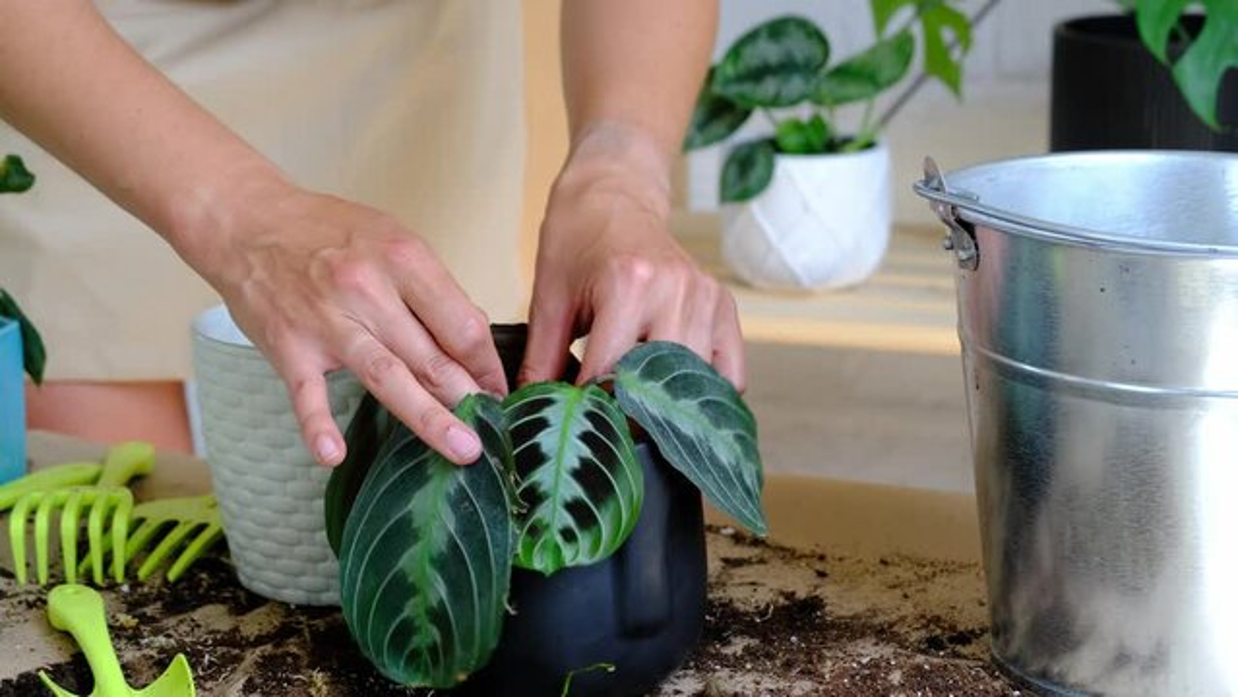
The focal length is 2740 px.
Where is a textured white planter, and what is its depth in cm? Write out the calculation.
Location: (264, 465)
Endpoints: (221, 306), (303, 601)
Span in pixels = √((303 − 221)² + (601 − 306)²) = 306 px
True span ≈ 14.5 cm
Depth = focal length × true span / span in pixels = 2740 × 14.5 / 306 = 129.8 cm
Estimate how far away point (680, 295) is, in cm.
126.9
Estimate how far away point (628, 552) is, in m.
1.170
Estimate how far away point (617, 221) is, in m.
1.315
